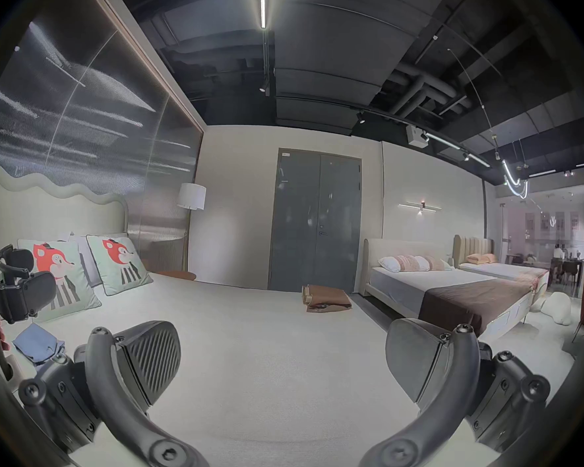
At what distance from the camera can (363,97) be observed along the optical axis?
1.962m

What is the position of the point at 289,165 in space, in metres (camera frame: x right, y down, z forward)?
(-0.033, -1.109, 2.952)

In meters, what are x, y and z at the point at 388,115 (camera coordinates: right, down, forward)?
(1.479, -1.765, 2.224)

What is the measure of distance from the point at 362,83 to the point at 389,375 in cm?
265.8

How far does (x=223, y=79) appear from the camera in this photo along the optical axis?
2.583 meters

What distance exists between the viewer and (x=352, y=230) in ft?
9.949

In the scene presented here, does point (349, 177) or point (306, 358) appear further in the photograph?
point (349, 177)

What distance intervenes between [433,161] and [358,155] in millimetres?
1882

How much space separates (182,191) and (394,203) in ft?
11.082

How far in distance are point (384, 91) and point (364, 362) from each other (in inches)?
158.00

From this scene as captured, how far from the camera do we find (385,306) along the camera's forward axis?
2.348m

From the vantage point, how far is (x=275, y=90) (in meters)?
2.046

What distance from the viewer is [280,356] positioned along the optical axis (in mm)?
570

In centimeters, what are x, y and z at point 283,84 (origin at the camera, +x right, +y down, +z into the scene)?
(-9.7, -189.0, 189.8)

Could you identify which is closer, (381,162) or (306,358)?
(306,358)

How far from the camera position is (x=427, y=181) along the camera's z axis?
3.101m

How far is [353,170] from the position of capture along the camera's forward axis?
302.4cm

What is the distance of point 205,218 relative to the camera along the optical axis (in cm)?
283.4

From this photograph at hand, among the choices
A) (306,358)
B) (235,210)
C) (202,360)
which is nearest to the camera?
(202,360)

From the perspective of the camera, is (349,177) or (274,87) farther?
(349,177)

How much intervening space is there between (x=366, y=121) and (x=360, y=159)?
92.1 cm

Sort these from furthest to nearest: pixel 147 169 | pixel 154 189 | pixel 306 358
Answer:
pixel 154 189, pixel 147 169, pixel 306 358

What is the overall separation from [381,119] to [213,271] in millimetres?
4272
